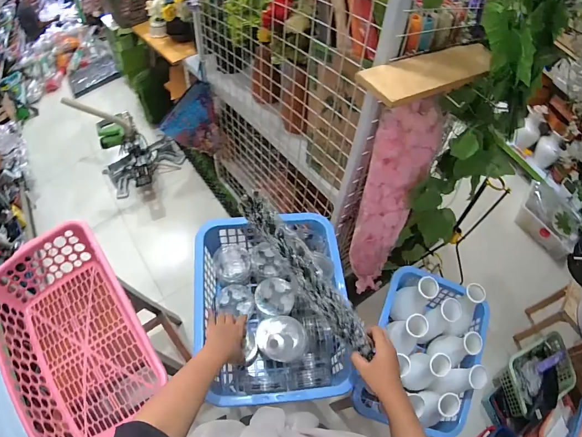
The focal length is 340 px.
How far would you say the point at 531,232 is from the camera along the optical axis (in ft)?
5.846

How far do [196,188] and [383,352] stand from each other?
1.529m

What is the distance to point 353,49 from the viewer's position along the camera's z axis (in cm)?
64.4

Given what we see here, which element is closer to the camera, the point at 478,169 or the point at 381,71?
the point at 381,71

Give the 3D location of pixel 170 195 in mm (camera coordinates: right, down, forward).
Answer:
(-669, -133, 1793)

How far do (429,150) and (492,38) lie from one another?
0.948ft

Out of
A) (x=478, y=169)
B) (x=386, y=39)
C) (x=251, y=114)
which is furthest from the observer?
(x=251, y=114)

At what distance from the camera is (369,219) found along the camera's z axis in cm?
79.0

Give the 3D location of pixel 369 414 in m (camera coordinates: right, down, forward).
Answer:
(0.192, 0.457, 0.687)

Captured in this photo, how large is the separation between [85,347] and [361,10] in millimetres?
910

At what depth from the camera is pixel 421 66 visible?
0.540 meters

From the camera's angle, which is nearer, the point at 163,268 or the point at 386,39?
the point at 386,39

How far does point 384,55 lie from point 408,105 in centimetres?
12.5

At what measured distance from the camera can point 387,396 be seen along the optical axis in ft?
1.530

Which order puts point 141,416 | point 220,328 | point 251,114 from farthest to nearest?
point 251,114 > point 220,328 > point 141,416

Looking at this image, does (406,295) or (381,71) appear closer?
(381,71)

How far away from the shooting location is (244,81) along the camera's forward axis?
3.542 feet

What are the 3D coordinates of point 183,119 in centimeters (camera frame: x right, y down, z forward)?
(-42.7, -40.4, 128.0)

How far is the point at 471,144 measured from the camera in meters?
0.586

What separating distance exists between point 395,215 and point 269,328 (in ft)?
1.301

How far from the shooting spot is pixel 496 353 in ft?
4.639

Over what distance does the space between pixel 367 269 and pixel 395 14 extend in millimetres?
697

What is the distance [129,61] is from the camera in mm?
2202
